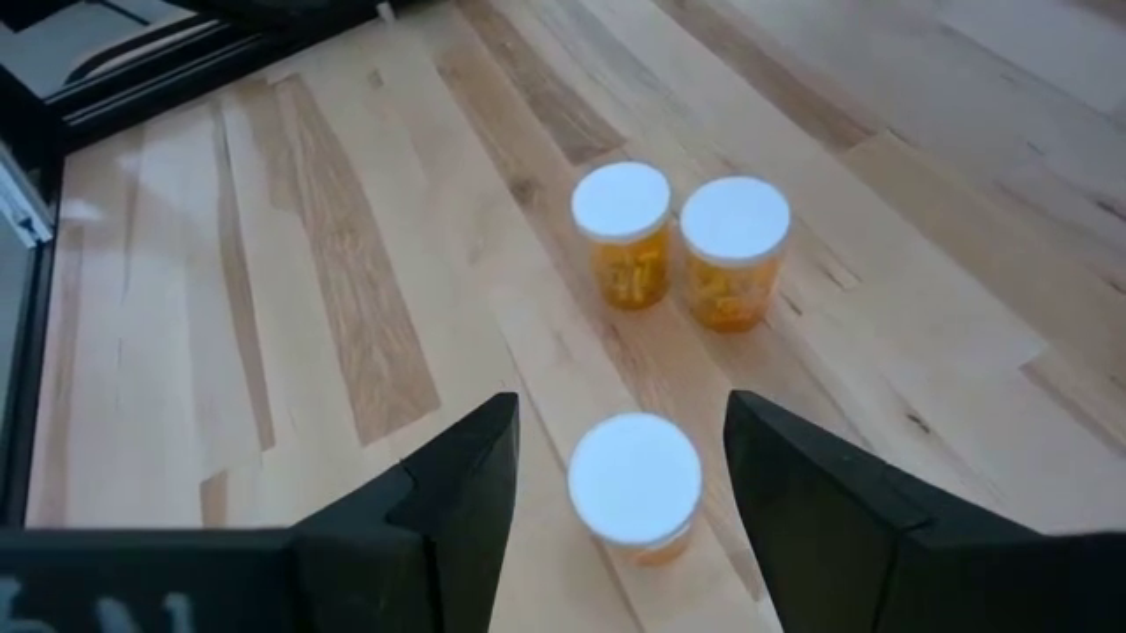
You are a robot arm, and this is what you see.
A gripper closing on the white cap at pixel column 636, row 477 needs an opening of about 44 millimetres.
